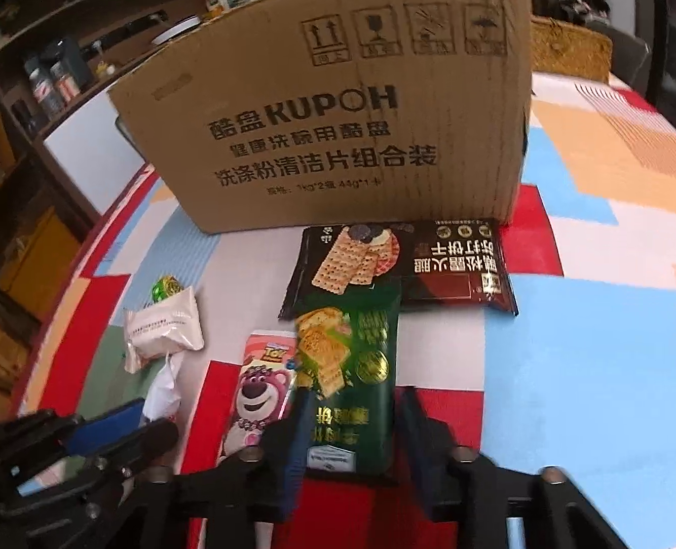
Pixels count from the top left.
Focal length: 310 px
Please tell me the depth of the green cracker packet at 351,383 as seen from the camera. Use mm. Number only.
118
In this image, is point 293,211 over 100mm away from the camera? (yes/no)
yes
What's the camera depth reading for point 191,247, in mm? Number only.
249
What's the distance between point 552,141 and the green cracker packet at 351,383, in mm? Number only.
277
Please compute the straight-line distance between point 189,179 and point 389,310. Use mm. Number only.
161
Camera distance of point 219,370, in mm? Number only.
167
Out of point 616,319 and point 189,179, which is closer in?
point 616,319
